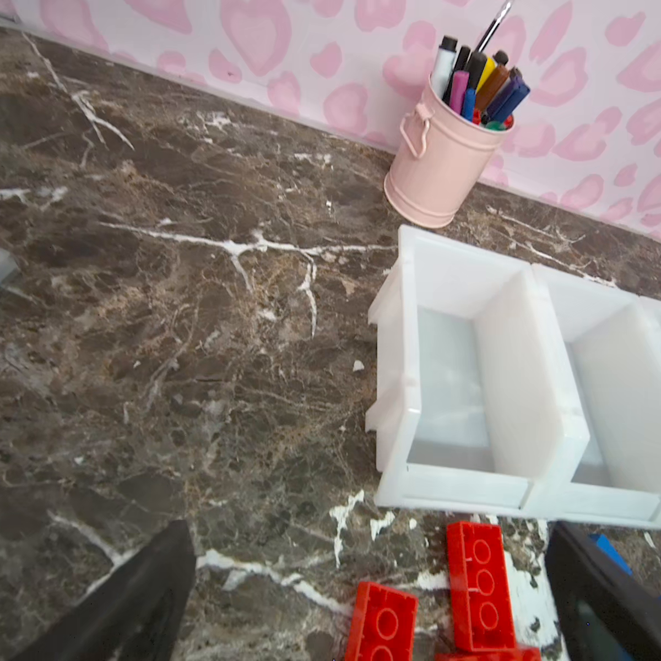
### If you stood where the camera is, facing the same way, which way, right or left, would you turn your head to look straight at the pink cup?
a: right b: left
a

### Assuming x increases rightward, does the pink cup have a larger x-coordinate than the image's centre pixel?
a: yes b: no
a

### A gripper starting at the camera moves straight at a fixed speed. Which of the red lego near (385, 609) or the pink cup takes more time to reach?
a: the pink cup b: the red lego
a

